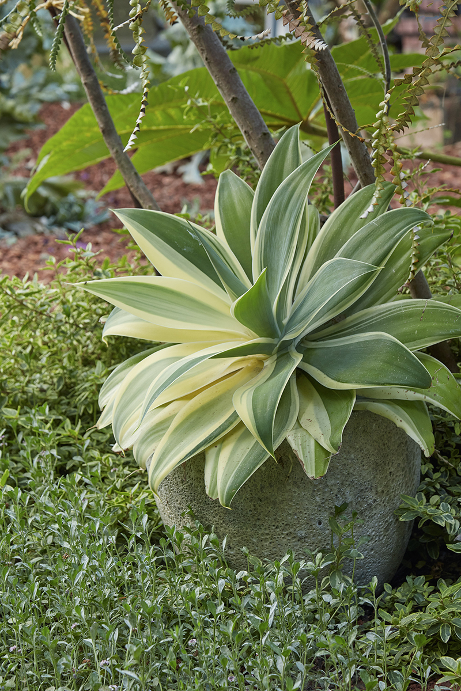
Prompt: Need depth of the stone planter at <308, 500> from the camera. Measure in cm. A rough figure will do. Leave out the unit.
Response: 159

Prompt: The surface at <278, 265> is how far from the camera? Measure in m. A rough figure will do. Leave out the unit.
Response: 1.67

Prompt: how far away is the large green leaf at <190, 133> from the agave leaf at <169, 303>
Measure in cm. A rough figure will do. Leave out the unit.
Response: 78

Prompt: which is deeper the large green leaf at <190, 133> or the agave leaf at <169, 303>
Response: large green leaf

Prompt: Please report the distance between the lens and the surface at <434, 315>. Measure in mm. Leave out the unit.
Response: 1598

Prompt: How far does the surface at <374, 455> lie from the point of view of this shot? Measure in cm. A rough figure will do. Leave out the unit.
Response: 162

